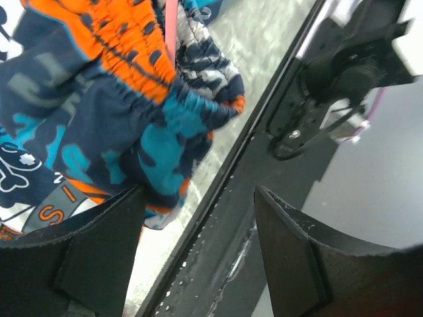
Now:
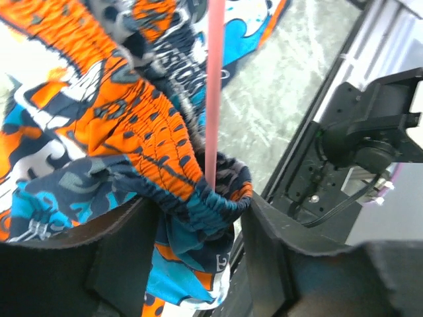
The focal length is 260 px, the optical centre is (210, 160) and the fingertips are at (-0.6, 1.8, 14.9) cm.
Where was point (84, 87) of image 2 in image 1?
out of view
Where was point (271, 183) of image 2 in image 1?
[253, 119]
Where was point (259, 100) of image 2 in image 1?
[241, 30]
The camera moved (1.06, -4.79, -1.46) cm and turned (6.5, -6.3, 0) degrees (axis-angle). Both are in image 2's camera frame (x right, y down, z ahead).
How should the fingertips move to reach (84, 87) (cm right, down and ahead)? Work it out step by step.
Same point in image 1: out of view, so can't triangulate
Depth by eye ≈ 13.3 cm
Right of the camera = (x − centre x) × depth / focal length = (84 − 210) × 13.3 / 260 = -6.4 cm
Down from the camera = (y − centre y) × depth / focal length = (87 − 160) × 13.3 / 260 = -3.7 cm
Offset = (right, down, depth) − fingertips = (-6.4, -3.7, 13.3) − (-0.6, 1.8, 14.9) = (-5.8, -5.5, -1.6) cm
Is that point where the fingertips would close? no
